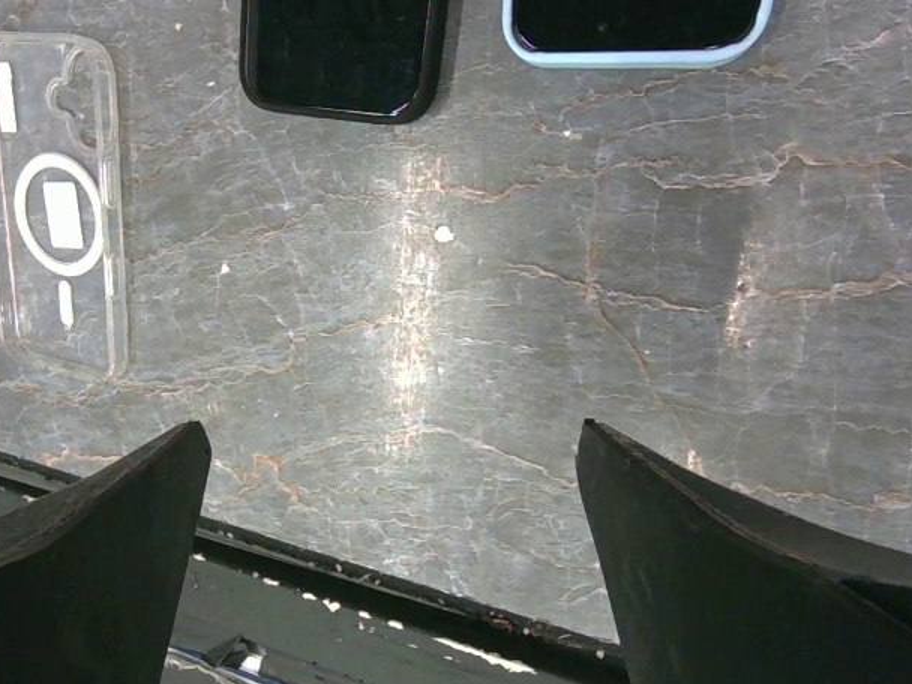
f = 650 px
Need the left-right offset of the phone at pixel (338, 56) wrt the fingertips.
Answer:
1.8 centimetres to the left
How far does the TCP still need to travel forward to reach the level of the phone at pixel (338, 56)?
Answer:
14.3 centimetres
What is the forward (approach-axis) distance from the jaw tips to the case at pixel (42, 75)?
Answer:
19.3 centimetres
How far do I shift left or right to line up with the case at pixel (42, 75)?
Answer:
15.2 centimetres to the left
